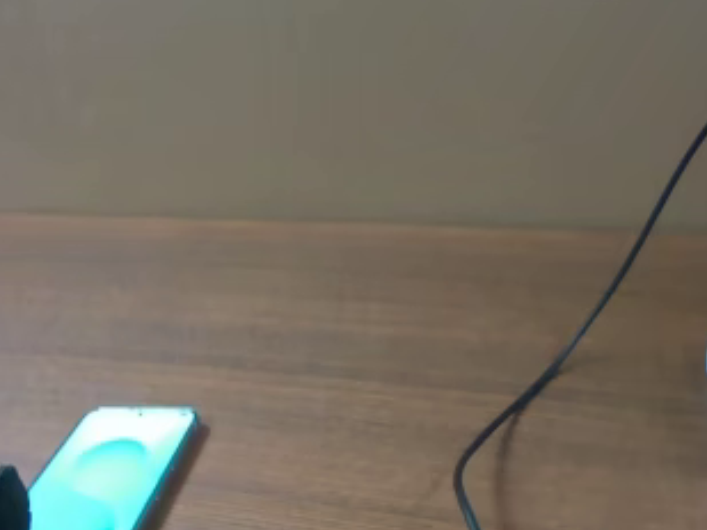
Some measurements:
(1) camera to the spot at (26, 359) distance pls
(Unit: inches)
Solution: About 20.3 inches from the camera.
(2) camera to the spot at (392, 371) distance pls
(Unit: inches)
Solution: About 18.2 inches from the camera.
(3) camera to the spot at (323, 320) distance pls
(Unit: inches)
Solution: About 20.7 inches from the camera.
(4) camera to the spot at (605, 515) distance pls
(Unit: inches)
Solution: About 13.4 inches from the camera.
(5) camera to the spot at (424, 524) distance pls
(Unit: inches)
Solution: About 13.7 inches from the camera.
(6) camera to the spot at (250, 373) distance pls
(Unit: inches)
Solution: About 18.7 inches from the camera.
